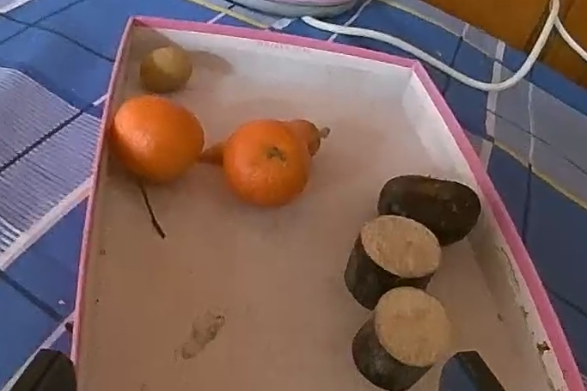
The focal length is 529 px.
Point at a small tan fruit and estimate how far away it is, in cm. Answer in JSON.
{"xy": [167, 68], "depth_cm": 27.3}
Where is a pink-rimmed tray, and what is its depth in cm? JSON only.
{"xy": [519, 250], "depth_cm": 22.2}
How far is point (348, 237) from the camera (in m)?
0.240
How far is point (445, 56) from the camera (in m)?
0.413
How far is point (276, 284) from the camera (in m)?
0.213
